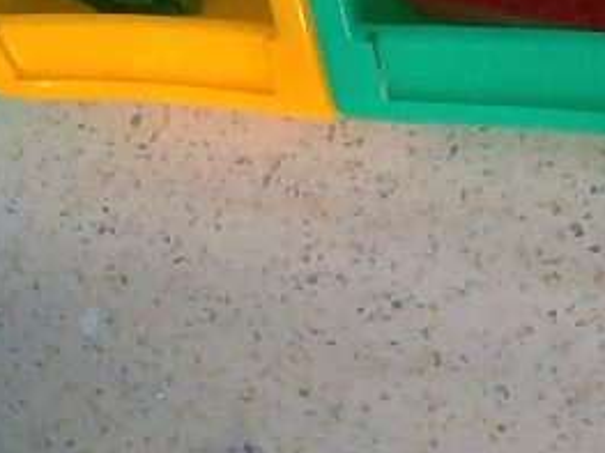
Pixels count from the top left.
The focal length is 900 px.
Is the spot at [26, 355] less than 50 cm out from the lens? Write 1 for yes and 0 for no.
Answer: 1
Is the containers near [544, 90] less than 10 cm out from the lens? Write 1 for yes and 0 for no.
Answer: 0
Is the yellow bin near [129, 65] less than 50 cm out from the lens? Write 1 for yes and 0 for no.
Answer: 1
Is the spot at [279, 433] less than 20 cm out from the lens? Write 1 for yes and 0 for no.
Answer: 0
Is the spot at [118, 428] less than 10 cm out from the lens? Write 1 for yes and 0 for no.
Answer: 0
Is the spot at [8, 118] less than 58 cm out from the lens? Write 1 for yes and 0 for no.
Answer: 1
